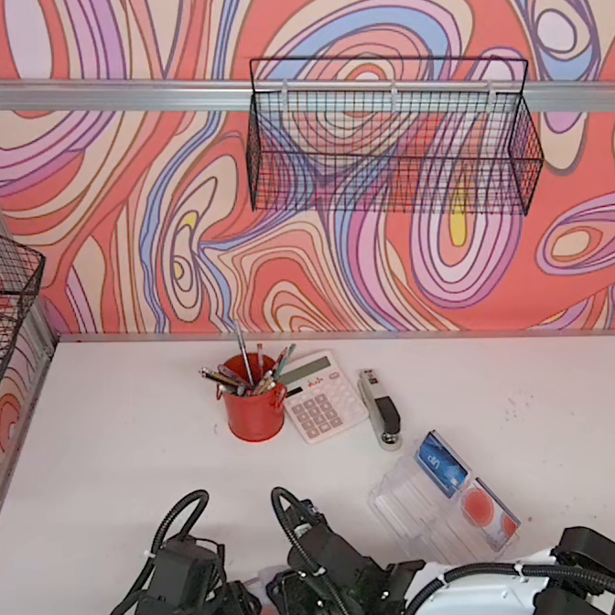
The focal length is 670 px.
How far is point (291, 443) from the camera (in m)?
1.095
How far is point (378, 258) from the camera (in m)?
1.171
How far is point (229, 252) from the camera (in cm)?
114.9
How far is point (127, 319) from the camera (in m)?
1.250
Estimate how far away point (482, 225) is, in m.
1.123
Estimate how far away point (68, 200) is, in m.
1.064
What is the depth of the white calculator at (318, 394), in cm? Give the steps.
Edge pixels: (284, 411), (351, 378)
True size: about 12.8 cm
Size in the image = sqrt((351 - 284)^2 + (411 - 378)^2) = 75 px
Distance from the camera = focal length * true size / size in the image = 670 * 12.8 / 75 = 114.3 cm
